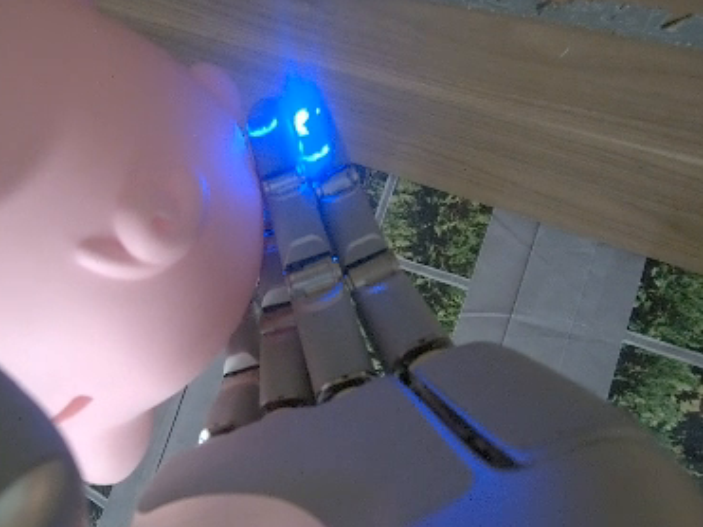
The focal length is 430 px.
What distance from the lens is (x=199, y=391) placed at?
19.28 inches

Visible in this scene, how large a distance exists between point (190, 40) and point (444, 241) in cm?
32.9

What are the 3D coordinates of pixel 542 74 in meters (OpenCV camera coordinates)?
(0.115, -0.107, 0.310)

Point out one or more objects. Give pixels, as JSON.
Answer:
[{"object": "piggy bank", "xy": [48, 218]}]

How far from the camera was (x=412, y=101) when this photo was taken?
383 millimetres

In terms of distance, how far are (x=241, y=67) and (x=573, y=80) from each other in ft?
0.918

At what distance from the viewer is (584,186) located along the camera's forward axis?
41.3 cm

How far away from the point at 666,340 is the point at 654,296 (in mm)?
39

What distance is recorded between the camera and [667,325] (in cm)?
47.6

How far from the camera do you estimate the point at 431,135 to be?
0.421 m

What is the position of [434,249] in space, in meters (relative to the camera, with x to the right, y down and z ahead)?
(0.087, -0.013, 0.508)

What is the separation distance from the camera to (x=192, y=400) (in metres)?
0.488

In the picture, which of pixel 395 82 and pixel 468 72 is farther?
pixel 395 82

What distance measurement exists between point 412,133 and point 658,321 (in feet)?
0.957

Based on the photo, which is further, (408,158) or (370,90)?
(408,158)

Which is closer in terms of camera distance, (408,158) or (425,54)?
(425,54)

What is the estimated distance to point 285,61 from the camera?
15.28 inches

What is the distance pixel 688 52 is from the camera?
0.870ft
